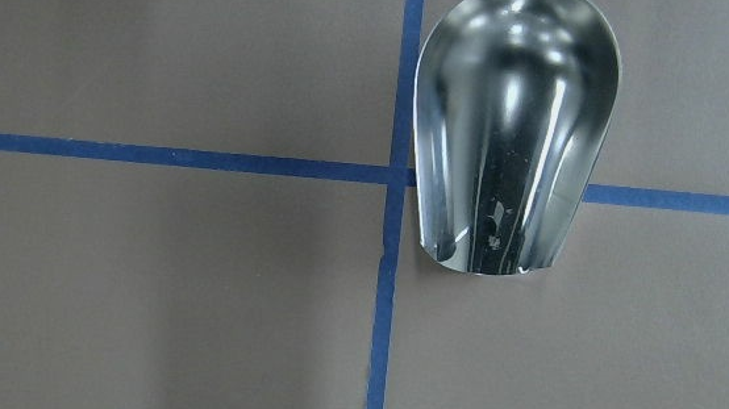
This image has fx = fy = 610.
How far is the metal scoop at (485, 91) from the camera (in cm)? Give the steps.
Real size ≈ 9.6 cm
Edges: (413, 91), (616, 91)
Apparent size = 616 - 413 = 203 px
Depth = focal length × real size / apparent size = 610 × 9.6 / 203 = 28.8 cm
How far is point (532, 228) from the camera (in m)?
0.31
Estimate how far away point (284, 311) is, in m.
0.34
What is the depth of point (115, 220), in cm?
34.8
